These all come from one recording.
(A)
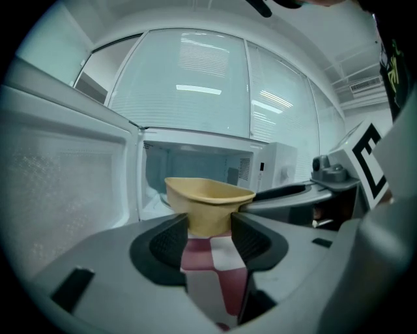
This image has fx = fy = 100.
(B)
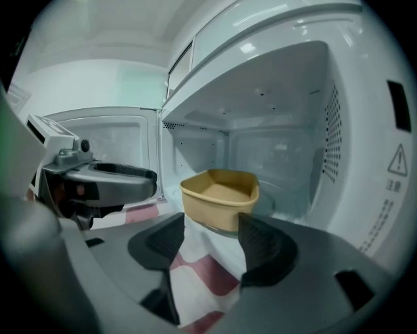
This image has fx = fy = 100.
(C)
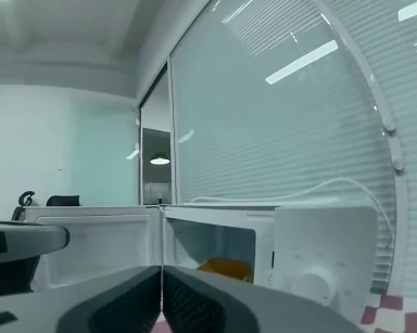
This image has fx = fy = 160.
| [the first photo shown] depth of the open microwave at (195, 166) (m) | 0.489 |
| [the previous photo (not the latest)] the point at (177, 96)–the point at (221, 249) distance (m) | 0.229 |
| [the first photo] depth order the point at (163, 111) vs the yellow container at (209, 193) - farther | point at (163, 111) |
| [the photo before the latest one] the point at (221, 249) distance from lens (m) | 0.100 |
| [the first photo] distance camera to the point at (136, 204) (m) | 0.192 |
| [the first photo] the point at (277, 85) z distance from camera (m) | 0.674 |
